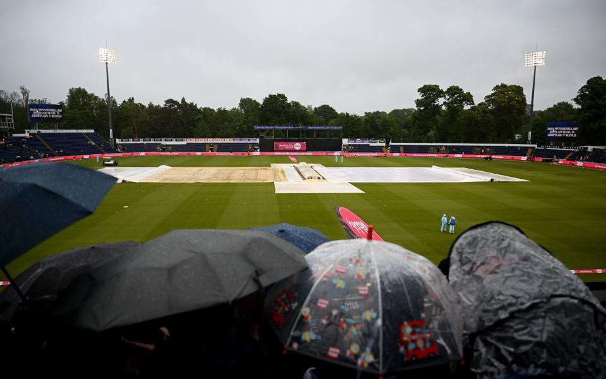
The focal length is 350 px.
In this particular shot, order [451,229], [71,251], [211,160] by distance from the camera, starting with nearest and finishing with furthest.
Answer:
[71,251], [451,229], [211,160]

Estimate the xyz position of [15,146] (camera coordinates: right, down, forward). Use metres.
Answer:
(-39.17, -5.89, 48.06)

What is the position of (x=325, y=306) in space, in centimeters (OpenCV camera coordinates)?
(23, 121, 364)

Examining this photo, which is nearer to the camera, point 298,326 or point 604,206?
point 298,326

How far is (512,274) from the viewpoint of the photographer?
3.75 meters

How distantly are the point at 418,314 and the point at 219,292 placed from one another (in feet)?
6.55

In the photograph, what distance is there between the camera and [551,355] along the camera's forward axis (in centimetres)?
319

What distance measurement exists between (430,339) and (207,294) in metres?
2.23

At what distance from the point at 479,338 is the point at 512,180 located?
3351 cm

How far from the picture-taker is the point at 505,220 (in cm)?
1834

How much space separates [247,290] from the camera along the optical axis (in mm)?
3574

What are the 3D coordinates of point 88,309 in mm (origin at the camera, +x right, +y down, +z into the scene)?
(-2032, 1140, 3346)

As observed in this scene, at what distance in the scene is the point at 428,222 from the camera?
17906 millimetres

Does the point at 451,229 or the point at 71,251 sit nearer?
the point at 71,251

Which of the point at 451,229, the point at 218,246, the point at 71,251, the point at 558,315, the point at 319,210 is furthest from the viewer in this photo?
the point at 319,210

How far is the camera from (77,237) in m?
14.9

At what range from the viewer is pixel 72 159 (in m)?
49.6

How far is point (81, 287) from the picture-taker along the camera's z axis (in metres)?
3.63

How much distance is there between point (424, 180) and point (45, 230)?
31.2m

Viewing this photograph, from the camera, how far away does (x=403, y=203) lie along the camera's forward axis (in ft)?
72.8

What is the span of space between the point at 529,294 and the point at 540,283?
8.6 inches

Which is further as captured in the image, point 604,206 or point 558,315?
point 604,206

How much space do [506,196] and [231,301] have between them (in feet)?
86.2
